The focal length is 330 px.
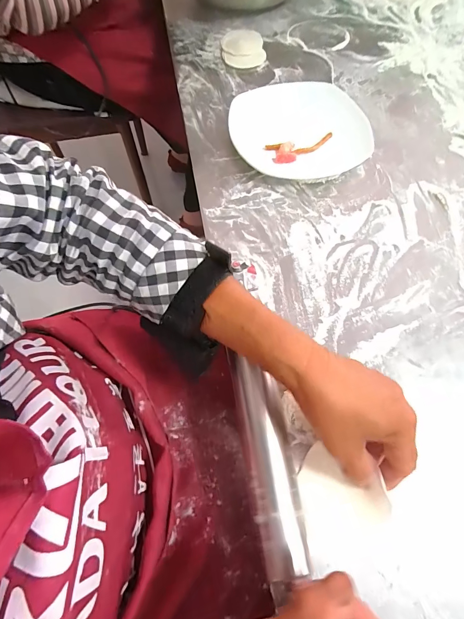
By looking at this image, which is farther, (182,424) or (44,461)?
(182,424)

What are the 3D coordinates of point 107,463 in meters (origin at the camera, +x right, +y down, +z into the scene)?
(-0.090, 0.110, 0.246)

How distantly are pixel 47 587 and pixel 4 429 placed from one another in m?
0.096

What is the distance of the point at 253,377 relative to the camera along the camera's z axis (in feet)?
0.881

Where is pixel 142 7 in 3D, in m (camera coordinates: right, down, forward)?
(-0.183, -0.621, 0.616)

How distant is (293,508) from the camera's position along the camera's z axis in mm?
236

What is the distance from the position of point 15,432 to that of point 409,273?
35.8 cm

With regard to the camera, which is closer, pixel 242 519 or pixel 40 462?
pixel 40 462

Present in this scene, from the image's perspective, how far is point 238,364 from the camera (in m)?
0.273

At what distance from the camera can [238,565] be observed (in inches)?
11.95

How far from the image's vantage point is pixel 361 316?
327 millimetres

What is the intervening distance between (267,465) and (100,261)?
190 mm

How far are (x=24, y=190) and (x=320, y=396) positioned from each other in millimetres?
221

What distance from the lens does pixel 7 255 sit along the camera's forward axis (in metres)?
0.212

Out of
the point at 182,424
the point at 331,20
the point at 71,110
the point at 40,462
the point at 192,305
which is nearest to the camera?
the point at 40,462

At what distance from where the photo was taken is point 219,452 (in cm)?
33.9

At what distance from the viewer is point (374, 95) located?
1.540ft

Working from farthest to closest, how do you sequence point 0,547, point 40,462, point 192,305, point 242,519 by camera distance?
1. point 242,519
2. point 192,305
3. point 40,462
4. point 0,547

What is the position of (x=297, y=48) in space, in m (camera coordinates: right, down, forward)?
(0.110, -0.439, 0.511)

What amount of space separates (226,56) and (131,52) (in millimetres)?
276

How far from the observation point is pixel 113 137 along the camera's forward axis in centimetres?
77.6

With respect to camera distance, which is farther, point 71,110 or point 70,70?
point 71,110

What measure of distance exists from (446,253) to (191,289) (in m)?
0.299
